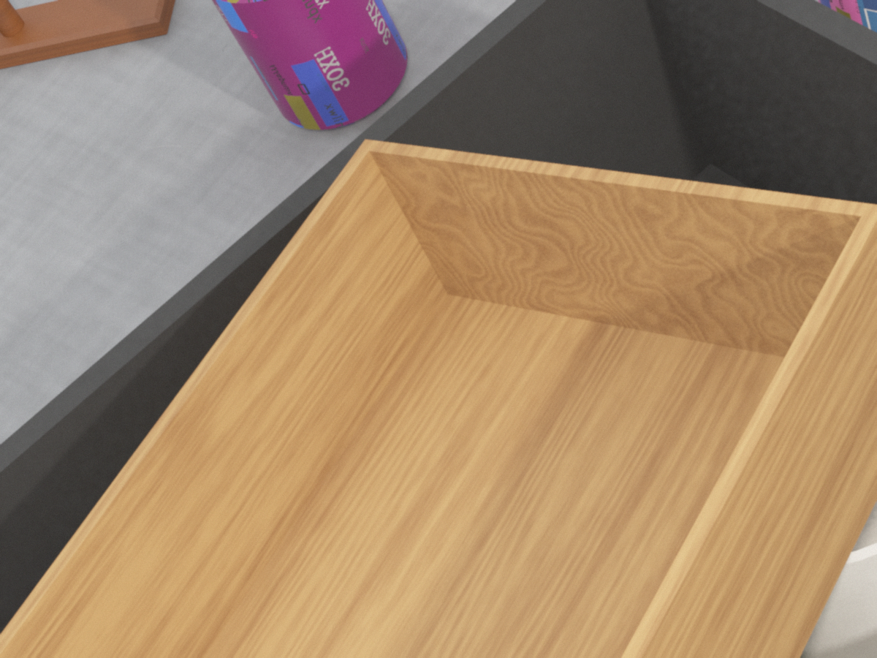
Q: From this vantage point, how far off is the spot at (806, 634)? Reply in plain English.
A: The distance from the camera to the spot at (806, 634) is 45.6 centimetres.
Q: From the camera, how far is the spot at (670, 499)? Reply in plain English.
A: The spot at (670, 499) appears at a camera distance of 49.9 centimetres.
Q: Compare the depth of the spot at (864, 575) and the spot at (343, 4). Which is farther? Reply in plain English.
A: Of the spot at (864, 575) and the spot at (343, 4), the camera is farther from the spot at (343, 4).
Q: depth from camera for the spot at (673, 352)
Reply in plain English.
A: From where the picture was taken, the spot at (673, 352) is about 53.5 centimetres away.
